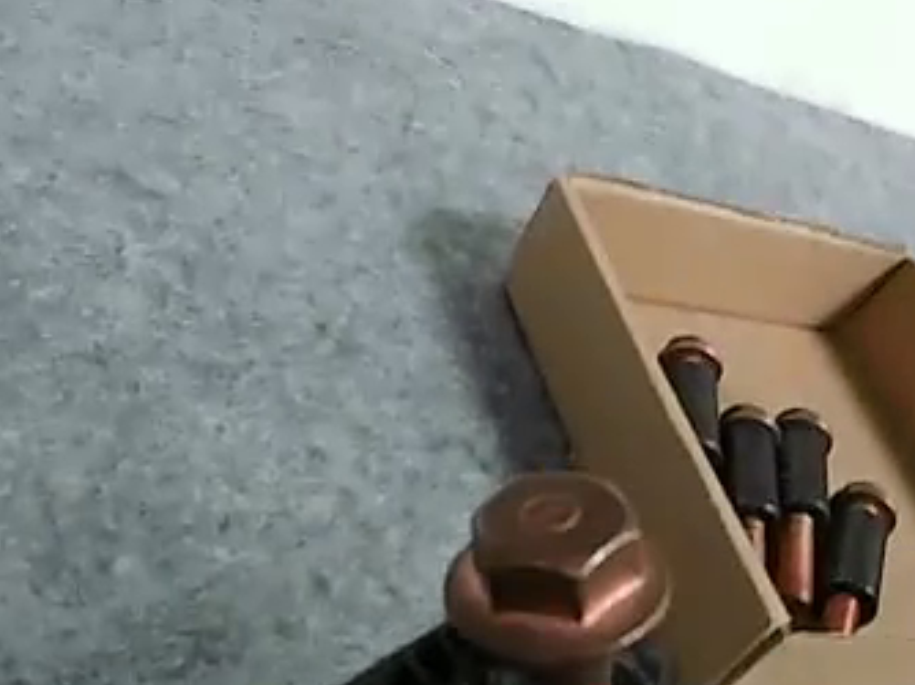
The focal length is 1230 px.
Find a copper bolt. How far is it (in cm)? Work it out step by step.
Location: (554, 587)
Edge pixels: (516, 668), (610, 485)
Span in the image = √((610 - 516)² + (668 - 485)²) = 206 px
Physical span ≈ 2.0 cm
Depth = focal length × physical span / span in the image = 1230 × 2.0 / 206 = 11.9 cm
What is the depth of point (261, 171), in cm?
35.8
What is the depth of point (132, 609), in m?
0.246
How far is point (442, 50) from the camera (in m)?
0.456
